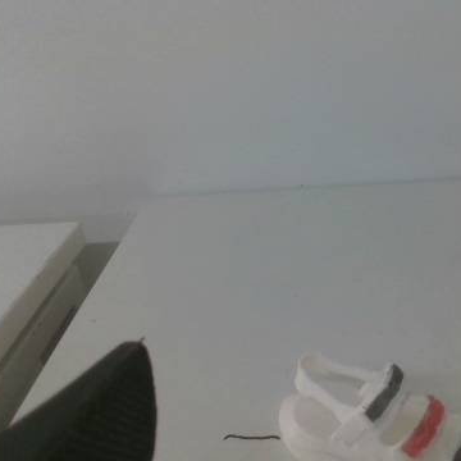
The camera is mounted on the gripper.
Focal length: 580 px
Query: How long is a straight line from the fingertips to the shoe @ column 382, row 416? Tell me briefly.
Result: The distance from the fingertips to the shoe @ column 382, row 416 is 182 mm.
